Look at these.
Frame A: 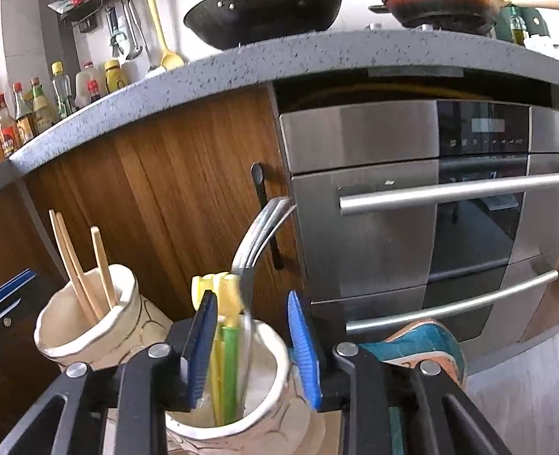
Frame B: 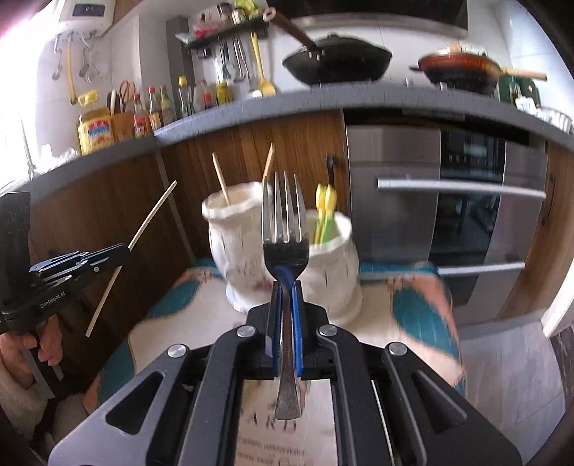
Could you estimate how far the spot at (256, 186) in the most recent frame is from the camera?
26.9 centimeters.
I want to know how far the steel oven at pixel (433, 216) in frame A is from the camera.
35.4 centimeters.
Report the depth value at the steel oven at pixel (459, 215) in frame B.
39.0 centimeters.
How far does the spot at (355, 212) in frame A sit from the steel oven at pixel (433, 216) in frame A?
14.4 centimeters.
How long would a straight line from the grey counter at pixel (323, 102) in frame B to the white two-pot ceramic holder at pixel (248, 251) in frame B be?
30.1 centimeters.
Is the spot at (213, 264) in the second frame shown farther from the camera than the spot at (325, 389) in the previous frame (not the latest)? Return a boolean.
True
